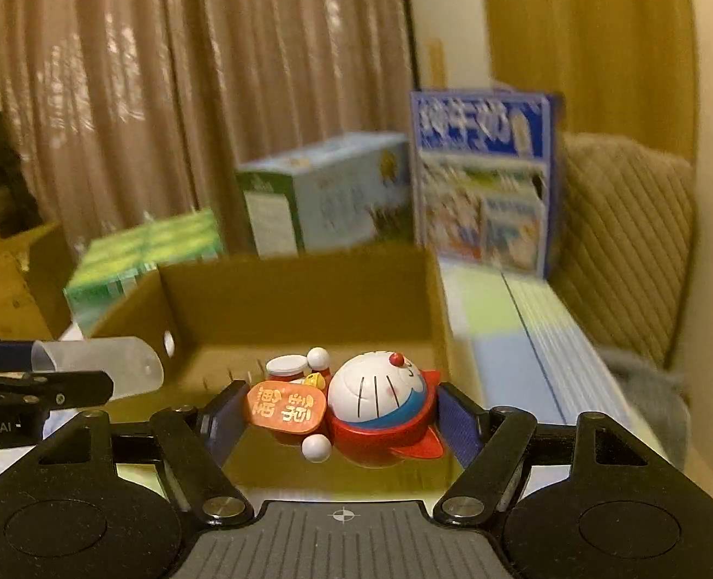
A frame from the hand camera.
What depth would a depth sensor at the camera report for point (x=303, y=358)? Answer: 15.2 cm.
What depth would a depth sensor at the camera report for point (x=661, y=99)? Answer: 58.0 cm.
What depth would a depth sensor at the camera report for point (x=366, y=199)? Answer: 60.8 cm.
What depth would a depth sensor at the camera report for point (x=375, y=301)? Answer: 45.8 cm.
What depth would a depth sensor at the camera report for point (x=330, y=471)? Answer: 29.4 cm.
